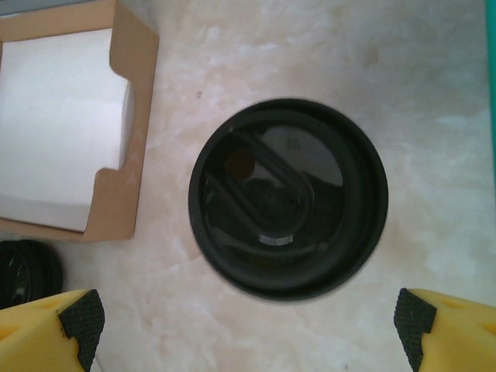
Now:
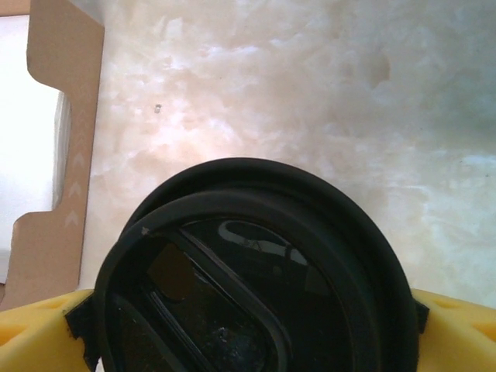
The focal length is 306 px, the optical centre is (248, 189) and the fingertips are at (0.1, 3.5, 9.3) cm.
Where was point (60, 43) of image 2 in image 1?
[130, 46]
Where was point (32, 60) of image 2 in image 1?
[113, 57]
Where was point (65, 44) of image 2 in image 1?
[133, 47]
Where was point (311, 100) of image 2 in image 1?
[318, 81]
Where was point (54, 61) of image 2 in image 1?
[126, 59]
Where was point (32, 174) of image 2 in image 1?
[104, 145]
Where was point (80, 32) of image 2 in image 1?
[143, 39]
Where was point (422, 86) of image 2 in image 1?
[403, 66]
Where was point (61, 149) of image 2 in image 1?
[126, 126]
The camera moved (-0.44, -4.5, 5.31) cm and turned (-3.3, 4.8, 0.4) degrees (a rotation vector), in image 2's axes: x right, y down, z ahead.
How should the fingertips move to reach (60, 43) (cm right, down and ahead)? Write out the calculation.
Match in image 1: (130, 46)
Lens distortion: small
Corrected for the turn = (130, 46) rotated by (3.3, -4.8, -0.4) degrees = (94, 19)
Disparity in x = 94 - 60 = 34 px
Pixels from centre = 94 - 248 = -154 px
Depth = (focal length * move right - pixels from centre * move ahead) / disparity = (306 * (-0.44) - (-154) * 5.31) / 34 = (-134.64 - (-817.74)) / 34 = 683.1 / 34 = 20.1 cm
Right of the camera ~ -12.5 cm
Down from the camera ~ -9.8 cm
From the fingertips = (right, down, depth) - fingertips = (-12.5, -9.8, 20.1) - (0.1, 3.5, 9.3) = (-12.6, -13.3, 10.8) cm
Between the fingers? no
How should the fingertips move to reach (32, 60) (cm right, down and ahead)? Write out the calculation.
Match in image 1: (113, 57)
Lens distortion: small
Corrected for the turn = (113, 57) rotated by (3.3, -4.8, -0.4) degrees = (76, 30)
Disparity in x = 76 - 32 = 44 px
Pixels from centre = 76 - 248 = -172 px
Depth = (focal length * move right - pixels from centre * move ahead) / disparity = (306 * (-0.44) - (-172) * 5.31) / 44 = (-134.64 - (-913.32)) / 44 = 778.68 / 44 = 17.7 cm
Right of the camera = (x - centre x) * depth / focal length = (32 - 248) * 17.7 / 306 = -12.5 cm
Down from the camera = (y - centre y) * depth / focal length = (60 - 189) * 17.7 / 306 = -7.5 cm
From the fingertips = (right, down, depth) - fingertips = (-12.5, -7.5, 17.7) - (0.1, 3.5, 9.3) = (-12.6, -11.0, 8.4) cm
Between the fingers? no
